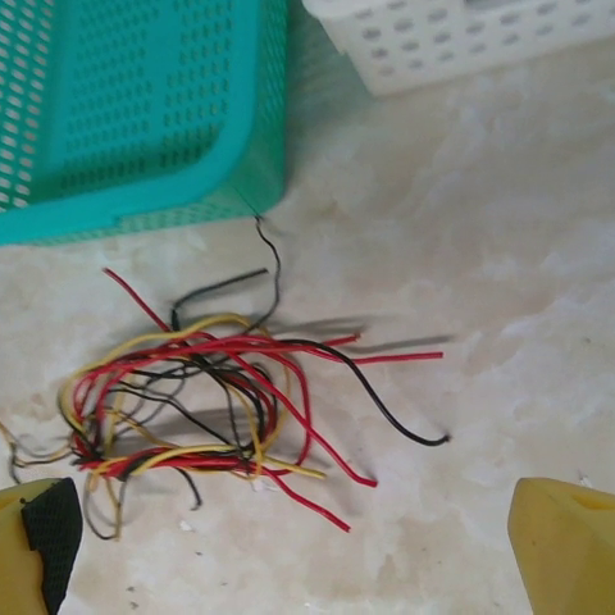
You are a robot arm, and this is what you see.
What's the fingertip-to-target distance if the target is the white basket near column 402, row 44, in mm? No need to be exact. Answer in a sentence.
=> It measures 219mm.
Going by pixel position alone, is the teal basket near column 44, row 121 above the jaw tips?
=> Yes.
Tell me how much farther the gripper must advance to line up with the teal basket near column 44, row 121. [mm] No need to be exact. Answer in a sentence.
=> I'd say 331mm.
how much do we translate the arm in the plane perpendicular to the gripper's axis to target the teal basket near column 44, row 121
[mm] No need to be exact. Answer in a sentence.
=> You'd go 184mm left and 39mm up.
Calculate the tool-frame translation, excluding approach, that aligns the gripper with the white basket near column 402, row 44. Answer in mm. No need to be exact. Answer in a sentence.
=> It's 52mm right and 84mm up in the gripper's frame.
